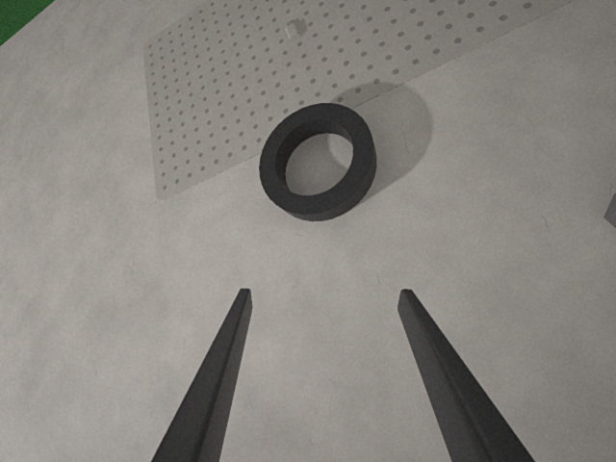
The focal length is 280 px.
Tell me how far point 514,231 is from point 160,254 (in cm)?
35.0

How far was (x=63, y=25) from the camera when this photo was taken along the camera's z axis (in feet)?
1.849

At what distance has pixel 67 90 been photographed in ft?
1.627

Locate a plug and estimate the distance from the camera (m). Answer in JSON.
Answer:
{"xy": [292, 31], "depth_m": 0.331}

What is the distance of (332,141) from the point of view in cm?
28.5

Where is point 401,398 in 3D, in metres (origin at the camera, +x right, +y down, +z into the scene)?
(0.071, 0.126, 0.213)

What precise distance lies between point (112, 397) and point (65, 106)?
479mm

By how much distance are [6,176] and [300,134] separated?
571 mm

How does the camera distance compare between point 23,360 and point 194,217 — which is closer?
point 194,217

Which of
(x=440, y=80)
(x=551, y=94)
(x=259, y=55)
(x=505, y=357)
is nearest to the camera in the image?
(x=505, y=357)

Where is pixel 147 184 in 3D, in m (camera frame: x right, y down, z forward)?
(-0.208, -0.061, 0.367)

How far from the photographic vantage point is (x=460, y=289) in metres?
0.216

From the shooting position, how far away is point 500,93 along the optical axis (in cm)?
23.9

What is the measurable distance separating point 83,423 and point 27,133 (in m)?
0.509

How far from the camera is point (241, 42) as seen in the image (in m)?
0.366

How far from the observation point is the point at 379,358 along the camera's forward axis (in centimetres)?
22.4

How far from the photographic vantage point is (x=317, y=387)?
0.773 feet

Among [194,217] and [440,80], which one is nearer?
[440,80]
